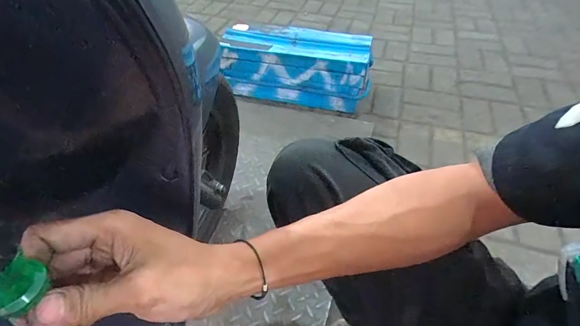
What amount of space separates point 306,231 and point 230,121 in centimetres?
53.3

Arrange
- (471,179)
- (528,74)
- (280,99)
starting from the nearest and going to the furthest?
(471,179), (280,99), (528,74)

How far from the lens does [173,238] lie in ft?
0.772

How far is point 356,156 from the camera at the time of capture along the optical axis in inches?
14.74

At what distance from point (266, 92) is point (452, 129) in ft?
2.261

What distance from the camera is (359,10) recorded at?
6.332ft

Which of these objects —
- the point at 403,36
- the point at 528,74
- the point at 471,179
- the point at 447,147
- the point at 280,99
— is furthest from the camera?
the point at 403,36

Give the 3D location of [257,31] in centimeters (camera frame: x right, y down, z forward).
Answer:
(-11.8, -47.4, 117.8)

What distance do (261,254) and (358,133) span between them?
0.981m

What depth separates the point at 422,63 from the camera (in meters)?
1.472

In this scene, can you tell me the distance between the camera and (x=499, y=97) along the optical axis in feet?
4.256

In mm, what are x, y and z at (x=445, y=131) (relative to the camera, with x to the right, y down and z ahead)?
(554, -113, 1159)

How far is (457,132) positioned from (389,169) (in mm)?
918

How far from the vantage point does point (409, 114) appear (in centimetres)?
121.3

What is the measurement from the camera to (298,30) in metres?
1.189

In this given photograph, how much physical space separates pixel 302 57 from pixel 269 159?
0.371 metres

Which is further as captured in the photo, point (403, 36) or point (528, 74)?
point (403, 36)

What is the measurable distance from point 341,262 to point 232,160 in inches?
23.24

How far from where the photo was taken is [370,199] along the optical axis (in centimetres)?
30.0

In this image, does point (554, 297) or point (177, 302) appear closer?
point (177, 302)

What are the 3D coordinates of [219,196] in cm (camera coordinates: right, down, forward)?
(-14.5, 6.9, 66.8)

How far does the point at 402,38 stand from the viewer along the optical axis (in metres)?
1.671
